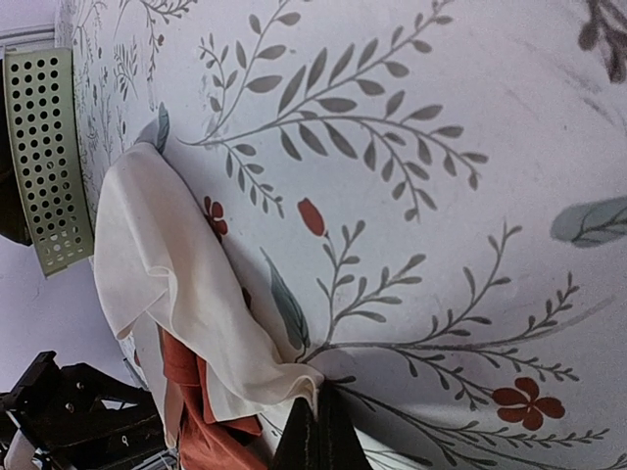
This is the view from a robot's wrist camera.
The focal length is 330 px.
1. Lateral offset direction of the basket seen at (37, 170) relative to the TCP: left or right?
left
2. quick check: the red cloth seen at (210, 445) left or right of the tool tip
left
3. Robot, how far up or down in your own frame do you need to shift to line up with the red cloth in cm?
down: 7.1
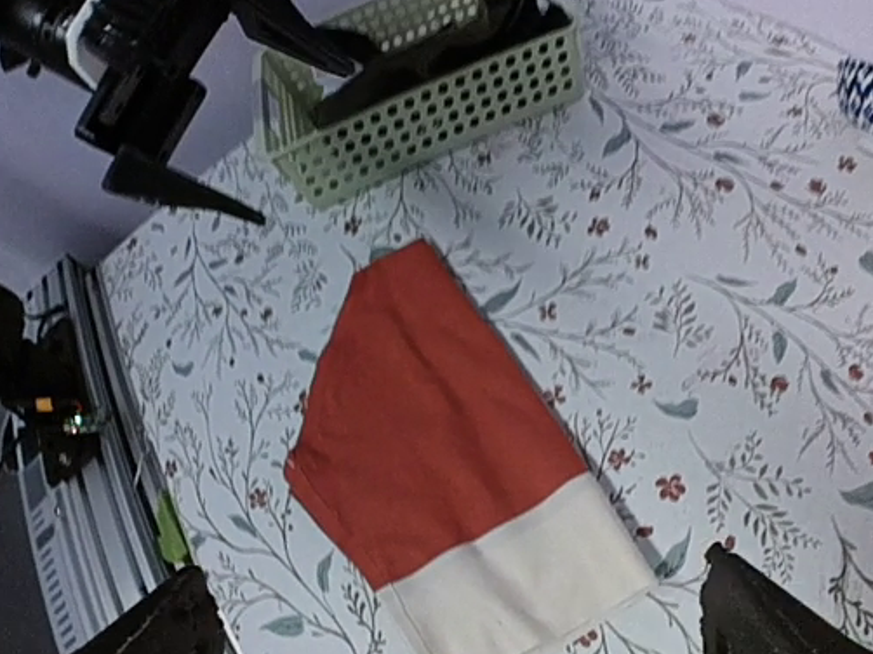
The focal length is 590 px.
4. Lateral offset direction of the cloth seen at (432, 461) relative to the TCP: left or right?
left
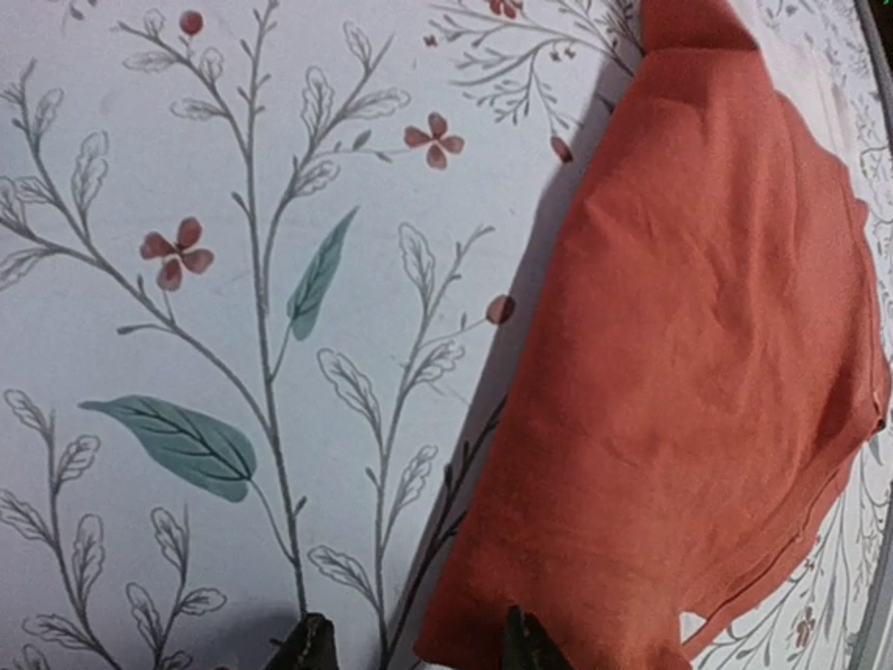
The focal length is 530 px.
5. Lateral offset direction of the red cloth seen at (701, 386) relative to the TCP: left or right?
right
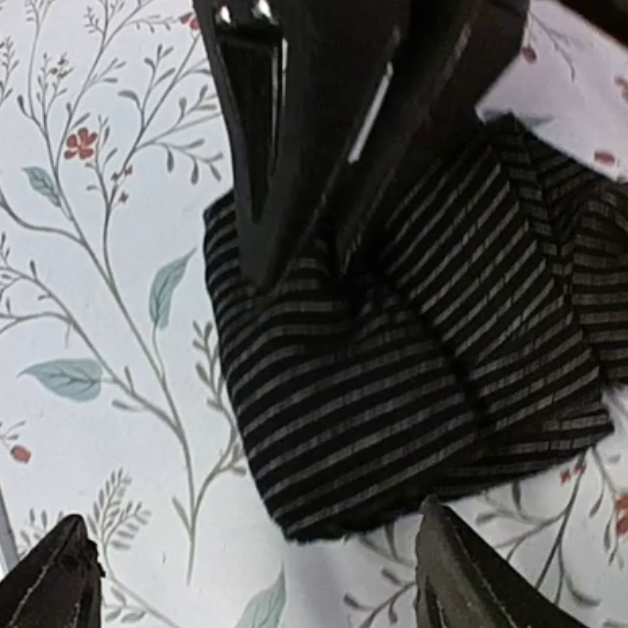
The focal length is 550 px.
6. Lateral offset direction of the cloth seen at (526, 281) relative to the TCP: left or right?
right
